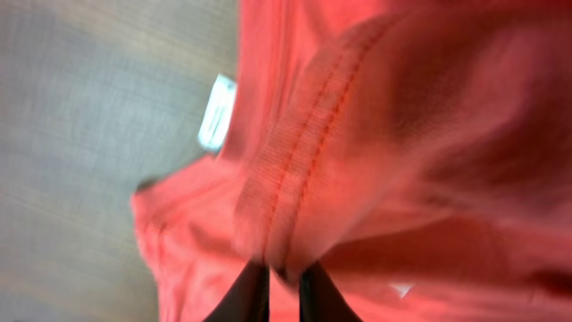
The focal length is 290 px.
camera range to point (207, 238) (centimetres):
18.9
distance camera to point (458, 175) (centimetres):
14.2
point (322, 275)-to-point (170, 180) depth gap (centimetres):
9.4
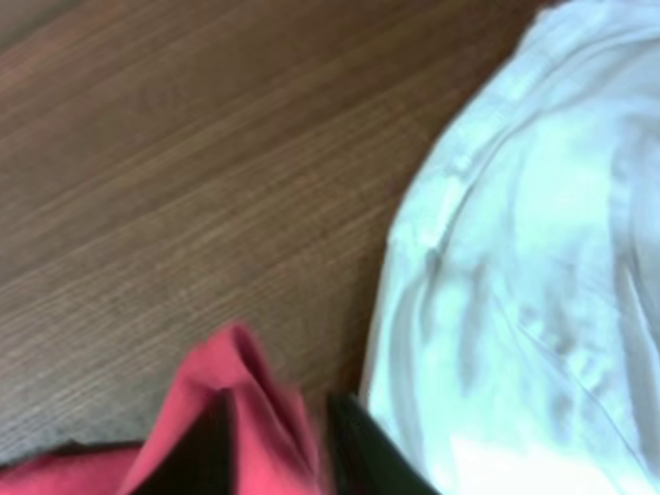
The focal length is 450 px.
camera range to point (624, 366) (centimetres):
17.1
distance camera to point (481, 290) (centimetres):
17.5
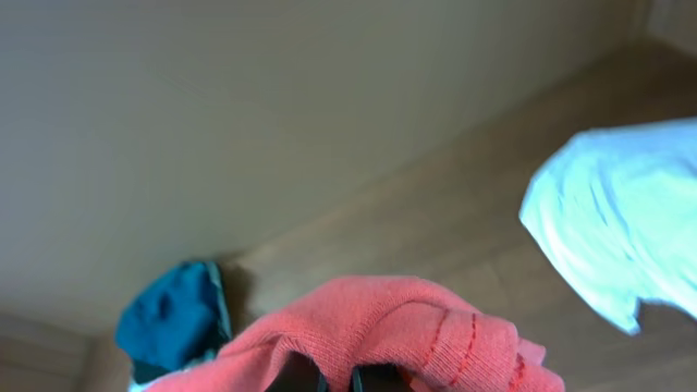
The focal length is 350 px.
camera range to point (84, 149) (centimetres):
60.2
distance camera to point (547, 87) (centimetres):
73.7
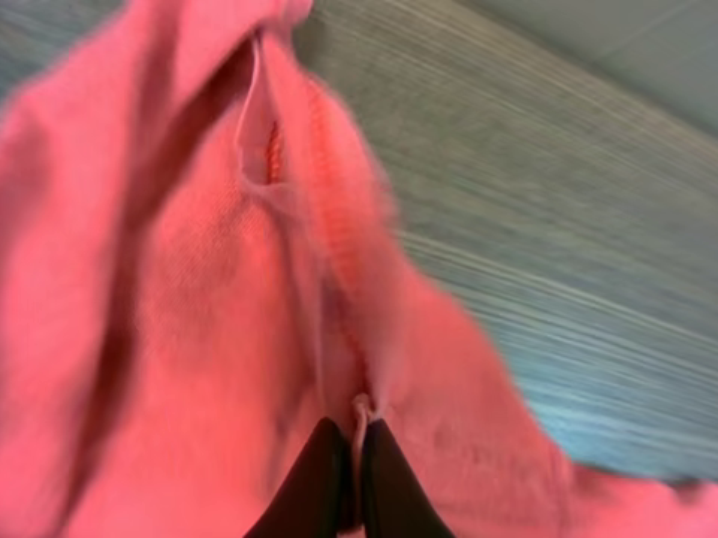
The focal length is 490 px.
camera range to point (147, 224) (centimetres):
12.8
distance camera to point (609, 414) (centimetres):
17.9
